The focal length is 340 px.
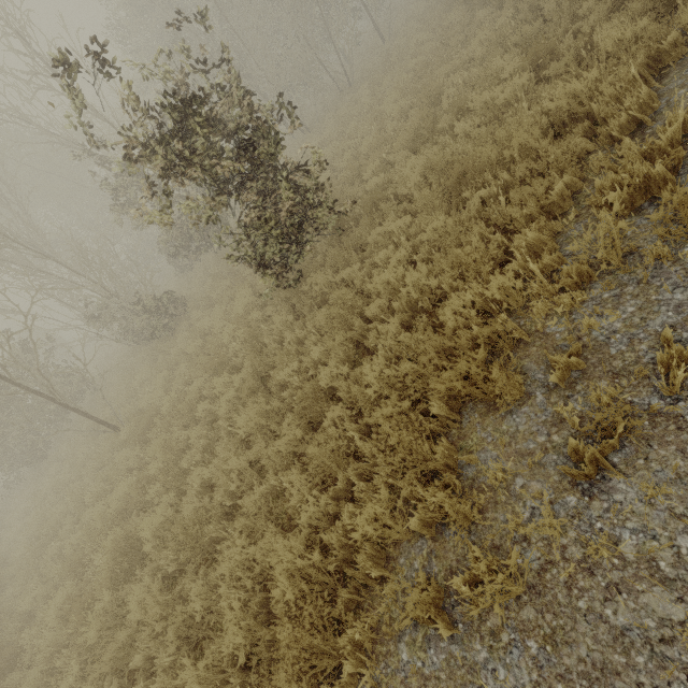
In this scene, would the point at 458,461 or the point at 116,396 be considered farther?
the point at 116,396

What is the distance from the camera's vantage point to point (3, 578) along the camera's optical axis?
10055 mm

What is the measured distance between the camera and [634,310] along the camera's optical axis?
10.0 feet

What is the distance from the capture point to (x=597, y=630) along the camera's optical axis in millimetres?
2137

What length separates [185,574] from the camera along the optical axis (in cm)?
541

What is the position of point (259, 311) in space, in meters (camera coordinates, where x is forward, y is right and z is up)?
(8.50, -2.09, 0.81)

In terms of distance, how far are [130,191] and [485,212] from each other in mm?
12401

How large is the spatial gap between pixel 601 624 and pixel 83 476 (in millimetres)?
13417

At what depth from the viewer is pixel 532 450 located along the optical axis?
2955 mm

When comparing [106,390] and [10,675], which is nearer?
[10,675]

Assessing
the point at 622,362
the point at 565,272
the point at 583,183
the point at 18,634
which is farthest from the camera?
the point at 18,634

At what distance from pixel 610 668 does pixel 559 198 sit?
454 centimetres

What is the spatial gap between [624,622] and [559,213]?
14.0ft

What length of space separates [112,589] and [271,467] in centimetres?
386

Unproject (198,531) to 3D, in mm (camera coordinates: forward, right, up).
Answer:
(4961, -2101, -2705)

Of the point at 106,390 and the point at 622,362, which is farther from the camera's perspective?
the point at 106,390

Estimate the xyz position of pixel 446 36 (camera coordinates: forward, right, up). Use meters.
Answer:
(10.95, 3.27, 9.80)

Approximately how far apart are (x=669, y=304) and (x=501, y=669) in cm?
308

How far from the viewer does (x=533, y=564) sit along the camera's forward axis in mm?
2402

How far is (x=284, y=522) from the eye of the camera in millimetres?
4648

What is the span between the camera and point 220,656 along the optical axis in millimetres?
3725

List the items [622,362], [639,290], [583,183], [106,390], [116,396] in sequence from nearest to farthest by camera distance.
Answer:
[622,362] → [639,290] → [583,183] → [116,396] → [106,390]

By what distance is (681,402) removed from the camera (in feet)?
8.16
